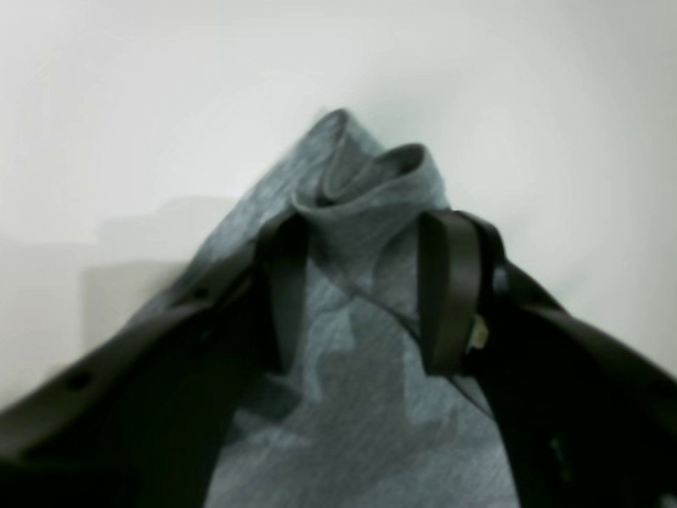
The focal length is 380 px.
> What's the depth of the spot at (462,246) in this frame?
8.5cm.
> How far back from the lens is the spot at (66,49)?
13.1cm.
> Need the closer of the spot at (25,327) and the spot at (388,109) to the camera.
The spot at (25,327).
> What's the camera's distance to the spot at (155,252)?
14.8cm.
